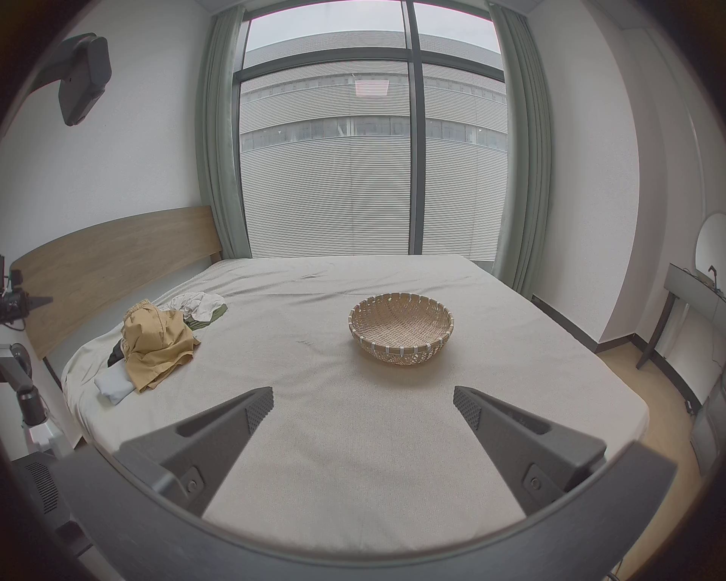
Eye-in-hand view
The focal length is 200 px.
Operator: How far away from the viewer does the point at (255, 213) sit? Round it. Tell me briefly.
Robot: Roughly 141 cm.
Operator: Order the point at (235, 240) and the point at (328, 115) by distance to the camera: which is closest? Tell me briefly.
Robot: Going with the point at (328, 115).
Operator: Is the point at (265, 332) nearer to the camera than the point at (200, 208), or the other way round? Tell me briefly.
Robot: The point at (265, 332) is in front.
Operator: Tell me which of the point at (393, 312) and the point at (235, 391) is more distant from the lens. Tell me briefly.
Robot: Probably the point at (393, 312).
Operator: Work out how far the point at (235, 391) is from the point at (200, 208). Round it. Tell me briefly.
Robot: 150 cm
